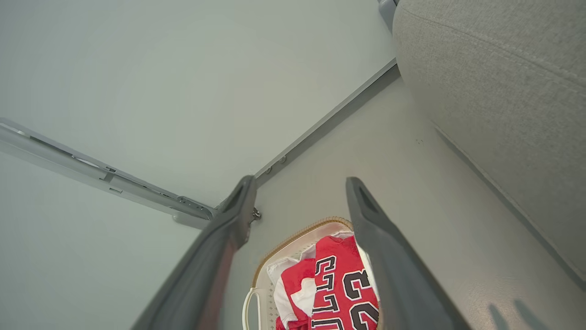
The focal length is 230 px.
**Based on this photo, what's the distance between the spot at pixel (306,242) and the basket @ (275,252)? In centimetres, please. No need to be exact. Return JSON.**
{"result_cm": 8}

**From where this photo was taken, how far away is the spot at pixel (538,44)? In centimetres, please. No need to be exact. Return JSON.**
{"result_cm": 16}

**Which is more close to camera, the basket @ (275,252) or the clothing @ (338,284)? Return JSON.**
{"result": "clothing"}

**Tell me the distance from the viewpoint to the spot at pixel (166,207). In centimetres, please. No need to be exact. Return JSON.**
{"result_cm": 81}

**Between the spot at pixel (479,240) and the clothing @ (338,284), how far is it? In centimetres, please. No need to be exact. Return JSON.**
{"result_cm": 26}

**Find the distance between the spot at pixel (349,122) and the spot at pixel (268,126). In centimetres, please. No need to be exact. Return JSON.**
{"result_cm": 28}

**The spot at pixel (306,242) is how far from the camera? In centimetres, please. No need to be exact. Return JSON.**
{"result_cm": 50}

